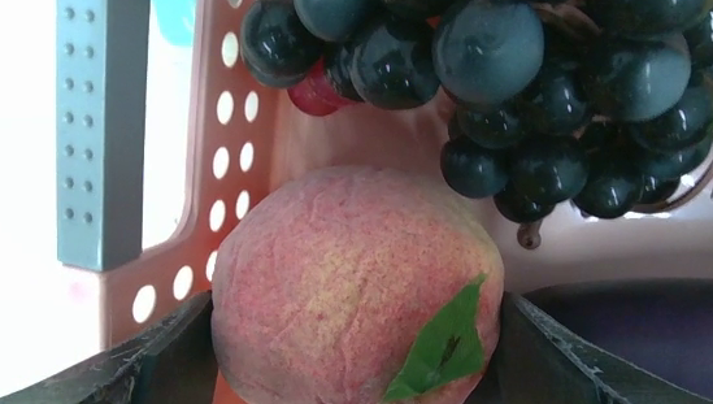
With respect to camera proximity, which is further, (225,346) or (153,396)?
(225,346)

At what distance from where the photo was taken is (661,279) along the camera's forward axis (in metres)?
0.145

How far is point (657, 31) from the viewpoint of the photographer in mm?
90

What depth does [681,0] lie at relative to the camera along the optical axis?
8.5 cm

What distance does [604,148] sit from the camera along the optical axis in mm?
138

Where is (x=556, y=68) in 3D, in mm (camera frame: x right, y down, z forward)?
(40, -26, 111)

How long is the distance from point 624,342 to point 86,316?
0.406ft

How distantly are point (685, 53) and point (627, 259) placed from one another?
0.089m

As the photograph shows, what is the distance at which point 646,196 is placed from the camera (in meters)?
0.144

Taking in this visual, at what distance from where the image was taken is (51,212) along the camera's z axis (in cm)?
21.4

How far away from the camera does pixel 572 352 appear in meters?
0.098

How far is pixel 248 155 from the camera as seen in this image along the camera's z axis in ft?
0.550

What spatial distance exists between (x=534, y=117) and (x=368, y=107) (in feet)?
0.226

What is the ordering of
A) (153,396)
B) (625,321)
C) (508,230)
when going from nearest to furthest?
(153,396), (625,321), (508,230)

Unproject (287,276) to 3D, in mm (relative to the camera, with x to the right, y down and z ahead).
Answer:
(-14, 15, 114)

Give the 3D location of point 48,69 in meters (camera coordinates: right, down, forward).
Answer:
(-0.109, -0.047, 0.203)

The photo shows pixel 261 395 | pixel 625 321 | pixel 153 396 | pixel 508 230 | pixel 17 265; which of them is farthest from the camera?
pixel 17 265

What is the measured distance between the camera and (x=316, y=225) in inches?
4.66

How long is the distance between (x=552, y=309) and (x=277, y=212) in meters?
0.080

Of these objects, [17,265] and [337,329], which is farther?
[17,265]

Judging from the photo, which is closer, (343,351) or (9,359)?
(343,351)

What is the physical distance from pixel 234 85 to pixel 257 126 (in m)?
0.020

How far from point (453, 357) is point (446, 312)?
0.036 ft
